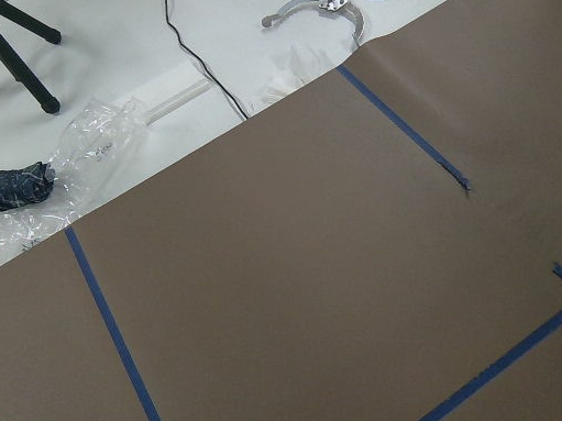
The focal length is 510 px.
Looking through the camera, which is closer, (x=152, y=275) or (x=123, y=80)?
(x=152, y=275)

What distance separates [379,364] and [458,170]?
9.29 inches

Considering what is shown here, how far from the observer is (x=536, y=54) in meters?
0.643

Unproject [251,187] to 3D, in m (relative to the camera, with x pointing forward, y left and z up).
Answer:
(0.607, 0.035, 0.027)

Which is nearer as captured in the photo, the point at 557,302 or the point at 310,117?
the point at 557,302

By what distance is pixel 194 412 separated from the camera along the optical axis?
49.0cm

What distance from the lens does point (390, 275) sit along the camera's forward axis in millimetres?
527

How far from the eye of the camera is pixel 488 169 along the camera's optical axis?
22.47 inches

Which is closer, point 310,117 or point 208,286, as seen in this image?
point 208,286

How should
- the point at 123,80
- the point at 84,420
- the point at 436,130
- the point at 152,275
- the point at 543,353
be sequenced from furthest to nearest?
the point at 123,80 → the point at 436,130 → the point at 152,275 → the point at 84,420 → the point at 543,353

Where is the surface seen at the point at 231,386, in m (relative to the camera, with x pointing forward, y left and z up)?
(0.496, 0.048, -0.169)

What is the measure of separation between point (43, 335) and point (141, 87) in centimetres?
46.9

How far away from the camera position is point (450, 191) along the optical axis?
1.853 feet

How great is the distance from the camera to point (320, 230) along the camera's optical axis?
1.854ft

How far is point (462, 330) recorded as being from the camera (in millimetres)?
489

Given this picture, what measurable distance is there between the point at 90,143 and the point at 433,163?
1.660ft

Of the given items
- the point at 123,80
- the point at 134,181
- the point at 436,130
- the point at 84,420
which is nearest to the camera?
the point at 84,420

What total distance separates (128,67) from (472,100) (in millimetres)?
587

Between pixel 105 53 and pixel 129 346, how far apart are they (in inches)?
23.81

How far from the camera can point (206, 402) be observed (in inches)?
19.38

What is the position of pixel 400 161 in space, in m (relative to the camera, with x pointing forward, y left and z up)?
(0.594, -0.140, 0.058)

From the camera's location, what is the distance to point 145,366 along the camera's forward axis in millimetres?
519

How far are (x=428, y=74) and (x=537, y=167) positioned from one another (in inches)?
7.16
